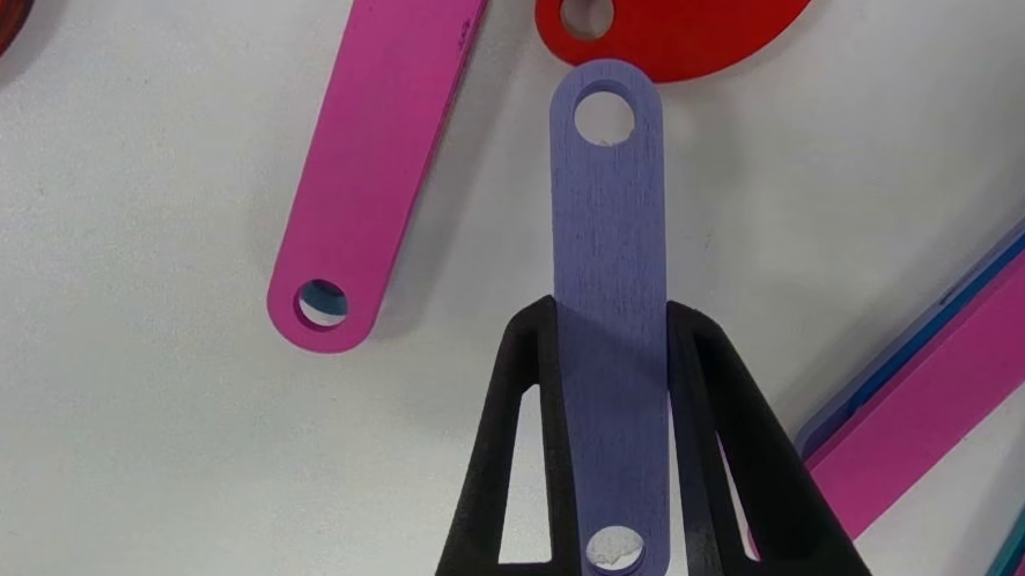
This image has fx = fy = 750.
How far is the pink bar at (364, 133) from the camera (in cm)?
12.5
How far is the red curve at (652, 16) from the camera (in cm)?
13.2
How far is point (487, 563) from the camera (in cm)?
7.9
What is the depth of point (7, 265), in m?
0.139
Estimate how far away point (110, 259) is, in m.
0.140
